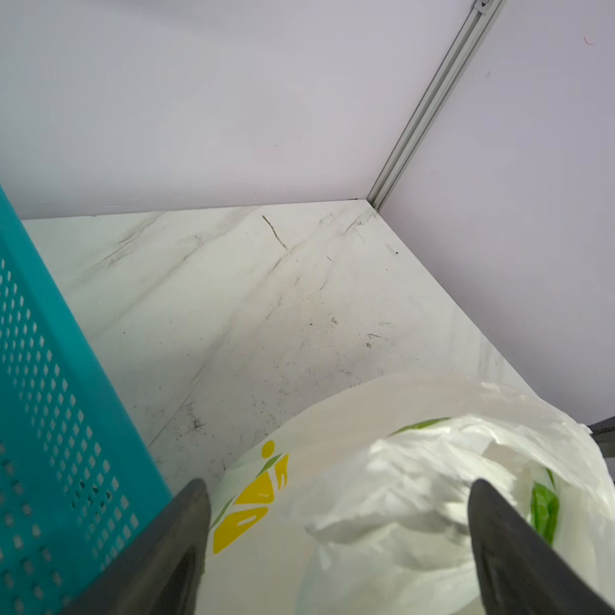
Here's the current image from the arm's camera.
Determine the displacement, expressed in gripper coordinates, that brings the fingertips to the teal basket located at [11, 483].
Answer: 219 mm to the left, 117 mm down, 97 mm forward
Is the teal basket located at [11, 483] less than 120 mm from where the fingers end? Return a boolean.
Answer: False
